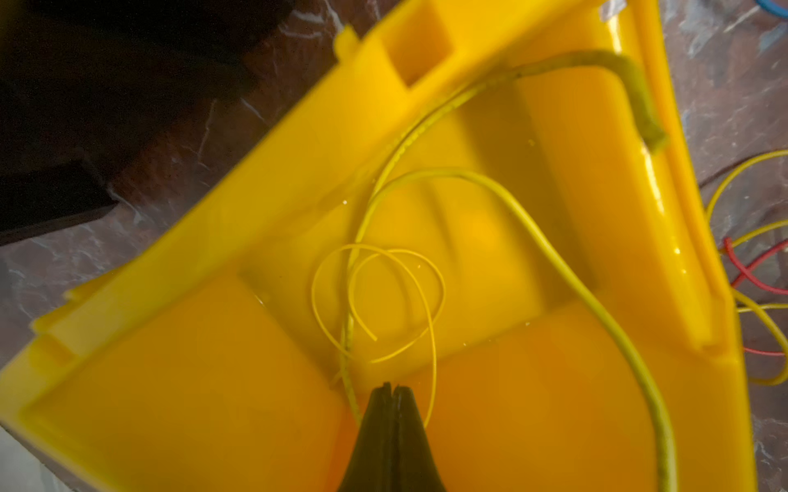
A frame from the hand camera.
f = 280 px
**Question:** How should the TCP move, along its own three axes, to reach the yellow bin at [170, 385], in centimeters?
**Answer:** 7.0 centimeters left, 1.2 centimeters up and 0.3 centimeters back

